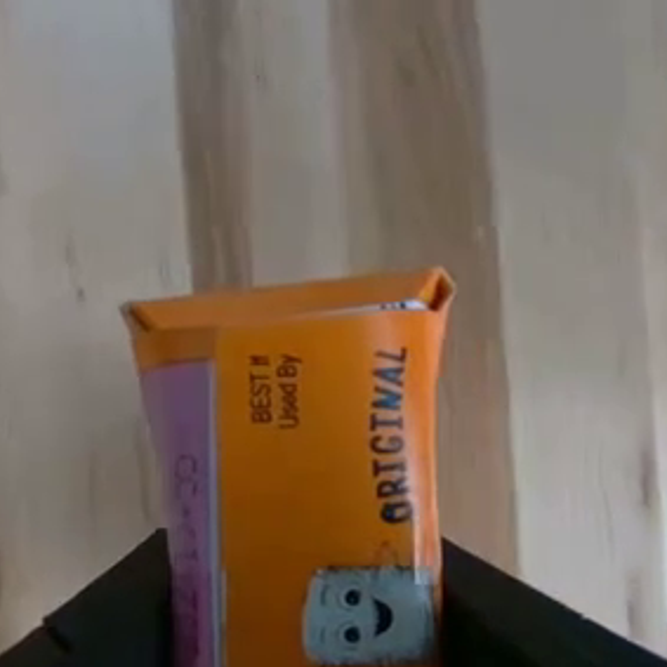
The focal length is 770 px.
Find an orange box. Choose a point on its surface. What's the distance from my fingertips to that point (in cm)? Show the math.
Where the fingertips would meet: at (302, 556), depth ≈ 10.9 cm
Orange box: at (288, 368), depth ≈ 7.9 cm
Ahead = object depth − fingertip depth = 7.9 − 10.9 = -3.0 cm
Right of the fingertips ≈ -0.4 cm
Down from the fingertips ≈ -2.4 cm
Straight-line distance = √(ahead² + right² + down²) = √((-3.0)² + (-0.4)² + (-2.4)²) = 3.9 cm
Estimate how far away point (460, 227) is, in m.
0.218
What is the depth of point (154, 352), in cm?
8.3
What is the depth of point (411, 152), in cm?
21.7
